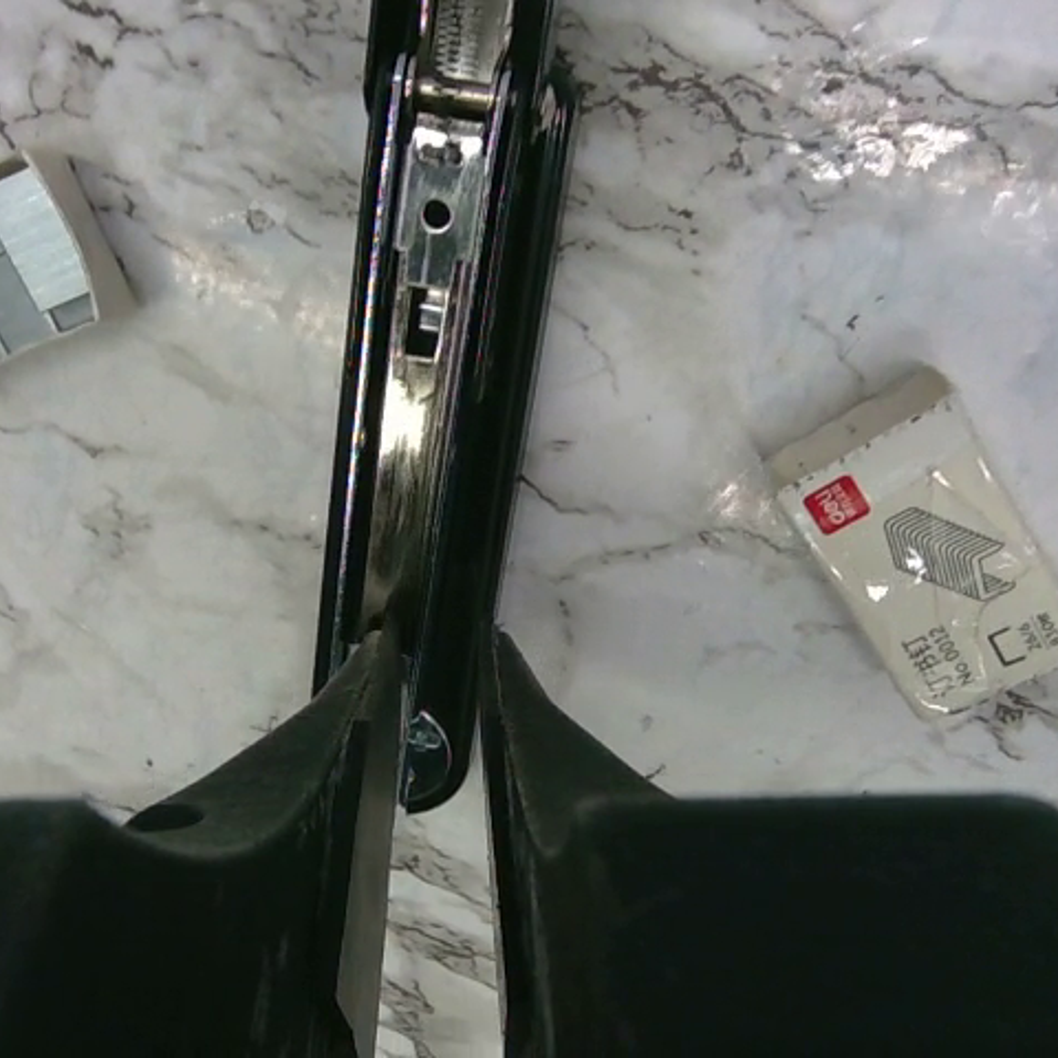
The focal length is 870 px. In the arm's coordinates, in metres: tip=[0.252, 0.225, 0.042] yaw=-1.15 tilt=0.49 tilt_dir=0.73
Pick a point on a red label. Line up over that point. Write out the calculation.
Red label: at (838, 505)
Going straight down, the gripper lands at: (453, 613)
Offset right in the image ~ 0.064 m
Offset up in the image ~ 0.025 m
Image right, in the arm's axes = (cos(yaw), sin(yaw)) = (cos(-1.15), sin(-1.15)) = (0.408, -0.913)
Image up, in the arm's axes = (-sin(yaw), cos(yaw)) = (0.913, 0.408)
Move = offset right * image right + offset up * image up = 0.064 * (0.408, -0.913) + 0.025 * (0.913, 0.408) = (0.049, -0.048) m
Target = tip + move = (0.252, 0.225) + (0.049, -0.048) = (0.301, 0.177) m
Length of the move = sqrt(0.049**2 + (-0.048)**2) = 0.069 m
Lined up already (within 0.02 m)? 0.069 >= 0.02, so no
